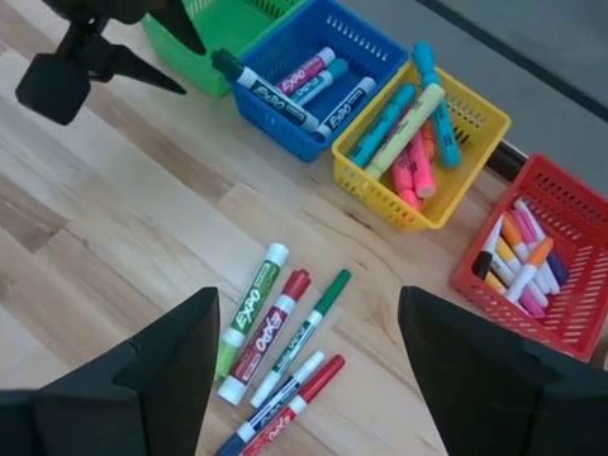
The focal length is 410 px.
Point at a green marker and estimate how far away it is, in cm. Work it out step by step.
Pixel: (308, 328)
Edges: (253, 404), (348, 271)
Apparent size = √((348 - 253)² + (404 - 271)²) = 163 px
Physical size ≈ 13.5 cm
Distance = focal length × physical size / apparent size = 410 × 13.5 / 163 = 34.0 cm
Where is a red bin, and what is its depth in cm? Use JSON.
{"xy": [592, 228], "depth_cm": 38.9}
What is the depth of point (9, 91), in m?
0.394
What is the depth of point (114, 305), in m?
0.335
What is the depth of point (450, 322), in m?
0.082
